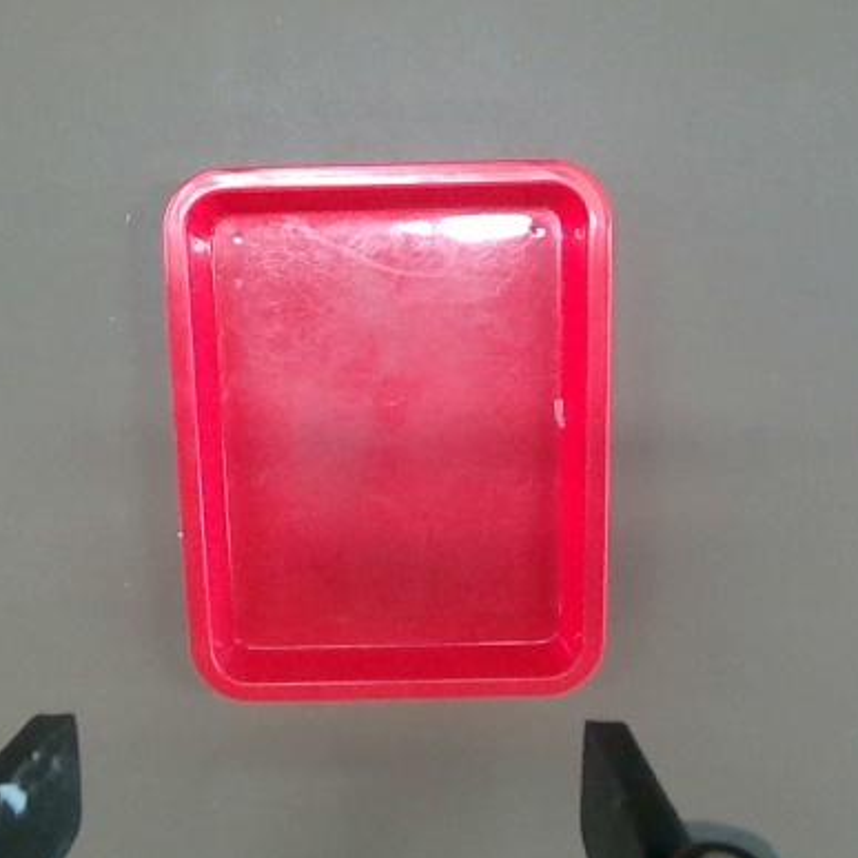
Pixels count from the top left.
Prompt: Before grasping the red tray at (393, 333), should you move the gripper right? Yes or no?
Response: yes

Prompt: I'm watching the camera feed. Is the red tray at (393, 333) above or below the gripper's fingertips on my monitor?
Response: above

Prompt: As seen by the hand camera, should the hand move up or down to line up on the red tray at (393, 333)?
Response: up

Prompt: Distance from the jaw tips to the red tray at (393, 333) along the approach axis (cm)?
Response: about 39.2cm

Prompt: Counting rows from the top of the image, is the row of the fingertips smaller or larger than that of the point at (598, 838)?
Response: smaller

